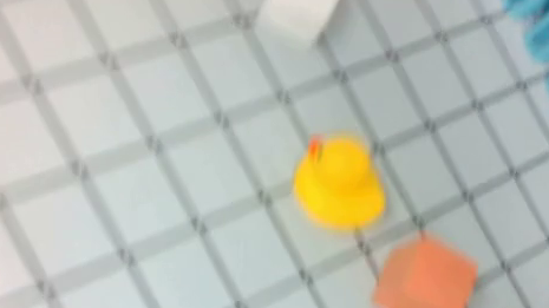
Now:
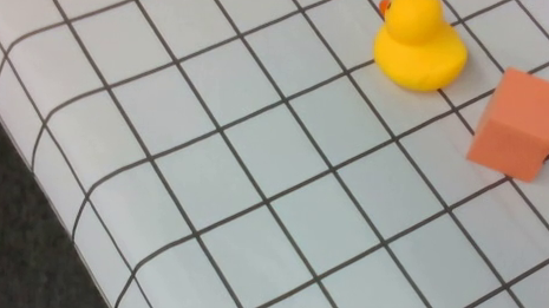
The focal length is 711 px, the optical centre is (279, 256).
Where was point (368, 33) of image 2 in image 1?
[289, 158]
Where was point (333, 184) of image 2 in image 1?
out of view
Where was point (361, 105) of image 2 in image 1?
[277, 238]
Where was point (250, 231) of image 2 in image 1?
out of view
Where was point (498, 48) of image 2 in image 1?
[410, 185]
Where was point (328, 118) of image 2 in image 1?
[244, 251]
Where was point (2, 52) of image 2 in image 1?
out of view
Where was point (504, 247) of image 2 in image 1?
out of view
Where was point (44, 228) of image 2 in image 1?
out of view
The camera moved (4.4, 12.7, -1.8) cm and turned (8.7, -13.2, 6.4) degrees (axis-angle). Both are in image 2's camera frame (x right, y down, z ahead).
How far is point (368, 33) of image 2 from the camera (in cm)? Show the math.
Same point in image 1: (289, 158)
Lens distortion: small
Corrected for the turn = (289, 158) rotated by (-8.7, 13.2, -6.4) degrees = (450, 256)
Disparity in y = 256 - 33 = 223 px
Pixels from centre = 256 - 256 = 0 px
Depth = (focal length × move down - pixels from centre × move ahead) / disparity = (711 × 12.7 - 0 × (-1.8)) / 223 = (9029.7 - 0) / 223 = 9029.7 / 223 = 40.5 cm
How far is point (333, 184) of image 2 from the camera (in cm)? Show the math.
Same point in image 1: out of view, so can't triangulate
Depth ≈ 37.3 cm
